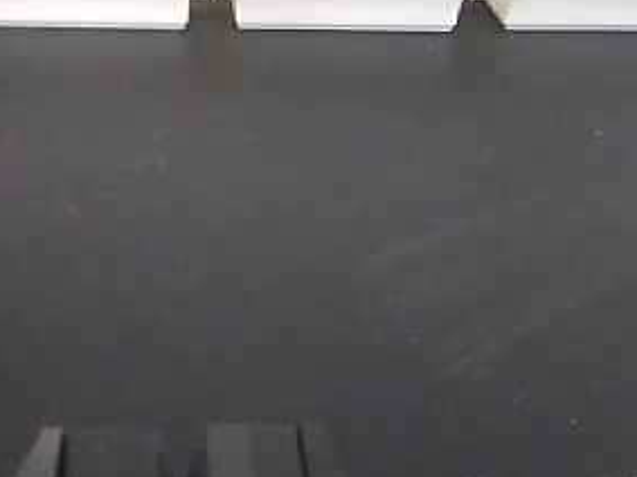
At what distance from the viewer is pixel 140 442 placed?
110mm

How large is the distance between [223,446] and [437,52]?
0.547 metres

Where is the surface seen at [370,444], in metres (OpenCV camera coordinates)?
(0.016, 0.064, 0.353)

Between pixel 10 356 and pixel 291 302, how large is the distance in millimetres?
106

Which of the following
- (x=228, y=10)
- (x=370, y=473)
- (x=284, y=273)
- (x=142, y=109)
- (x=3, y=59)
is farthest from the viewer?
(x=228, y=10)

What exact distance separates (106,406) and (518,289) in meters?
0.169

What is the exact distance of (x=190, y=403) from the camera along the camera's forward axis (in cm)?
36.0

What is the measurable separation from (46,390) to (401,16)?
0.371m

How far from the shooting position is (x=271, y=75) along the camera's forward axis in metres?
0.590

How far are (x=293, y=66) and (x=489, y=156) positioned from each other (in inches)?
5.06

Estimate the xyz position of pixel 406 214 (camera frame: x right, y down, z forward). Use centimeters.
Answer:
(3.6, -1.0, 47.7)

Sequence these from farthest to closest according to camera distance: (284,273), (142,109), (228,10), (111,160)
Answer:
(228,10) → (142,109) → (111,160) → (284,273)

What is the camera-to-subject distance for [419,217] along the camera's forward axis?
0.476 m

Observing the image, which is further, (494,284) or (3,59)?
(3,59)

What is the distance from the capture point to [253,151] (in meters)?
0.514

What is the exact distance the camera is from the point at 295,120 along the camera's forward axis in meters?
0.547

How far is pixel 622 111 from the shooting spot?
0.585 metres

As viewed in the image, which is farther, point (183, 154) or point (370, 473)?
point (183, 154)

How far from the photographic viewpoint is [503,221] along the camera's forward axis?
0.479 metres

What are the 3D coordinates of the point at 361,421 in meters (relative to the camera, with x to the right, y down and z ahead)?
(0.013, 0.059, 0.363)

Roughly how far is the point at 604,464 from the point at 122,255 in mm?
190

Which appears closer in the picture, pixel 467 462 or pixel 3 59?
pixel 467 462

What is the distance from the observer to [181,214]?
0.461m
